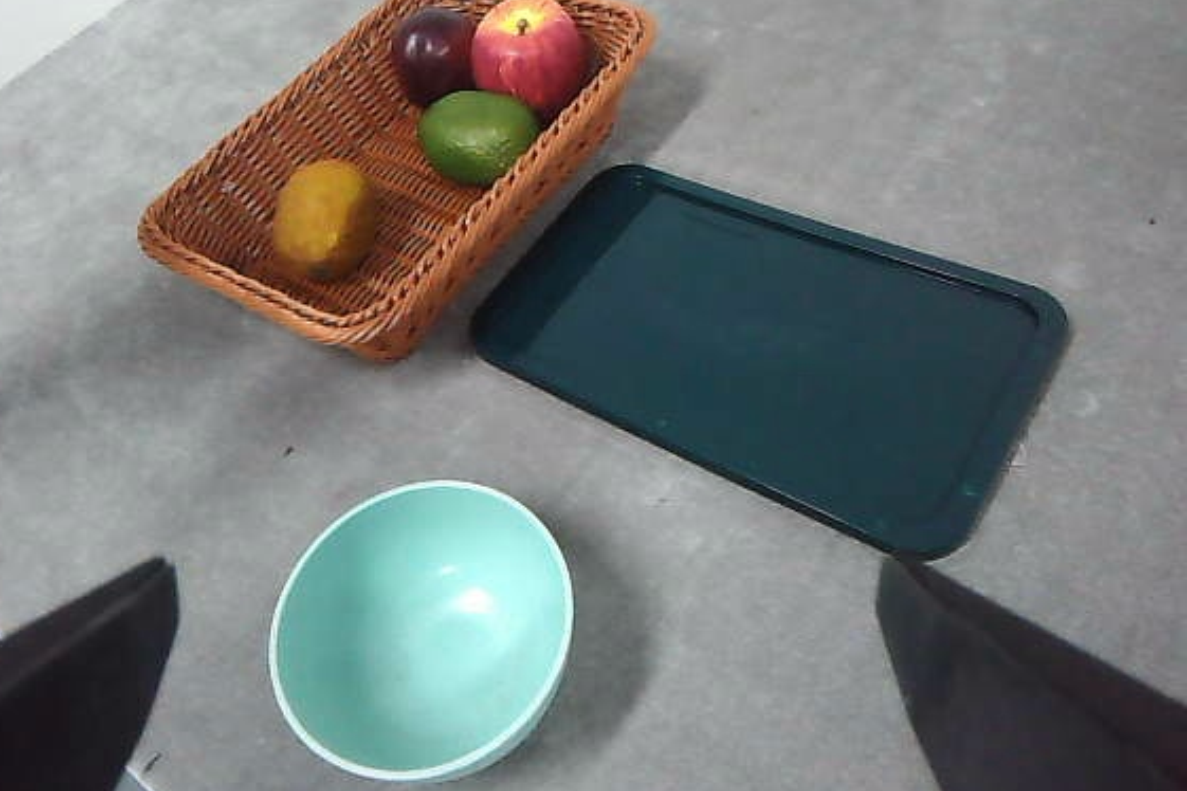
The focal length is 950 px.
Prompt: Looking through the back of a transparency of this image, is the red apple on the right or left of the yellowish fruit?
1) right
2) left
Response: 2

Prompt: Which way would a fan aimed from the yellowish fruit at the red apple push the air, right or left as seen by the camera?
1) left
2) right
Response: 2

